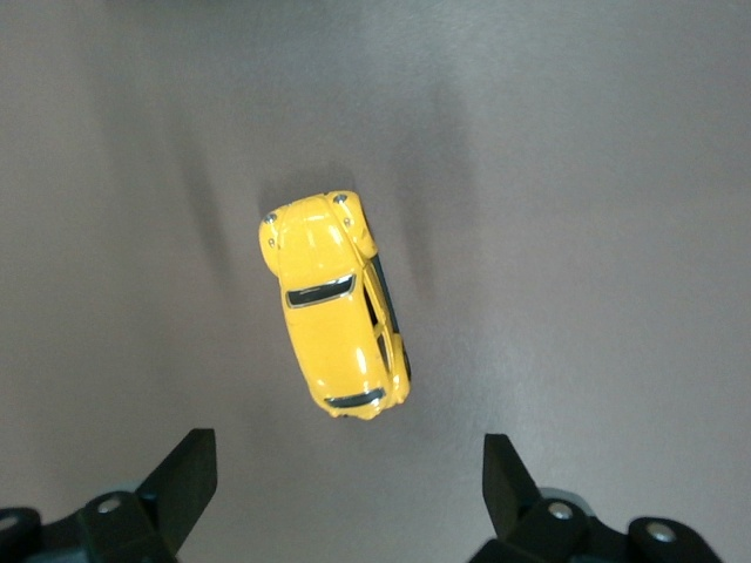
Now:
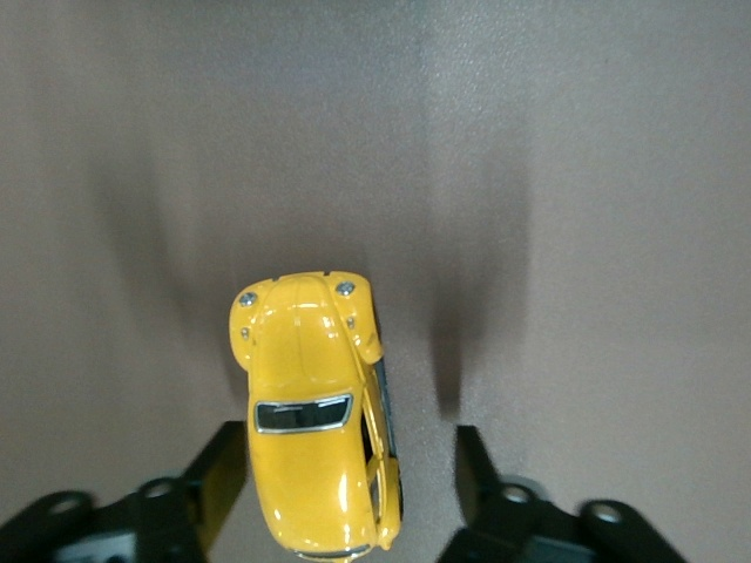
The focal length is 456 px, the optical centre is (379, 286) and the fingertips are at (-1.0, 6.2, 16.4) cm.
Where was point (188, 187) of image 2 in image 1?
[215, 145]
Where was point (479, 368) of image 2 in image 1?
[450, 253]
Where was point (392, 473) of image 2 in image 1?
[396, 341]
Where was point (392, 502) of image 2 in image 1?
[399, 362]
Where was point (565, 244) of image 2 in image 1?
[503, 146]
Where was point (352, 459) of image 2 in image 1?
[360, 319]
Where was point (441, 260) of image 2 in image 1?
[410, 174]
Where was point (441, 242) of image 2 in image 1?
[408, 159]
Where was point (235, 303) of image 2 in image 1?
[261, 222]
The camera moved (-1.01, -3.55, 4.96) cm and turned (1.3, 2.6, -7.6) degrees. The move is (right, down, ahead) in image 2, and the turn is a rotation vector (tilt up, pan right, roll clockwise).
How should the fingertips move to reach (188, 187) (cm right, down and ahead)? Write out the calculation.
Same point in image 1: (215, 145)
Lens distortion: small
Without the rotation = (215, 145) rotated by (-1.3, -2.6, 7.6) degrees = (212, 132)
Parallax in y = 132 - 187 = -55 px
Pixels from centre = 132 - 286 = -154 px
Depth = (focal length · move down - pixels from centre · move ahead) / parallax = (456 · (-3.55) - (-154) · 4.96) / (-55) = (-1618.8 - (-763.84)) / (-55) = -854.96 / (-55) = 15.5 cm
Right of the camera = (x - centre x) · depth / focal length = (188 - 379) · 15.5 / 456 = -6.5 cm
Down from the camera = (y - centre y) · depth / focal length = (187 - 286) · 15.5 / 456 = -3.4 cm
From the fingertips = (right, down, depth) - fingertips = (-6.5, -3.4, 15.5) - (-1.0, 6.2, 16.4) = (-5.5, -9.6, -0.9) cm
Is that point where the fingertips would close? no
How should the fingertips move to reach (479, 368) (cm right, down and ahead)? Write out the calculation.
Same point in image 1: (450, 253)
Lens distortion: small
Without the rotation = (450, 253) rotated by (-1.3, -2.6, 7.6) degrees = (432, 272)
Parallax in y = 272 - 368 = -96 px
Pixels from centre = 272 - 286 = -14 px
Depth = (focal length · move down - pixels from centre · move ahead) / parallax = (456 · (-3.55) - (-14) · 4.96) / (-96) = (-1618.8 - (-69.44)) / (-96) = -1549.36 / (-96) = 16.1 cm
Right of the camera = (x - centre x) · depth / focal length = (479 - 379) · 16.1 / 456 = 3.5 cm
Down from the camera = (y - centre y) · depth / focal length = (368 - 286) · 16.1 / 456 = 2.9 cm
From the fingertips = (right, down, depth) - fingertips = (3.5, 2.9, 16.1) - (-1.0, 6.2, 16.4) = (4.5, -3.3, -0.3) cm
Is that point where the fingertips would close? no
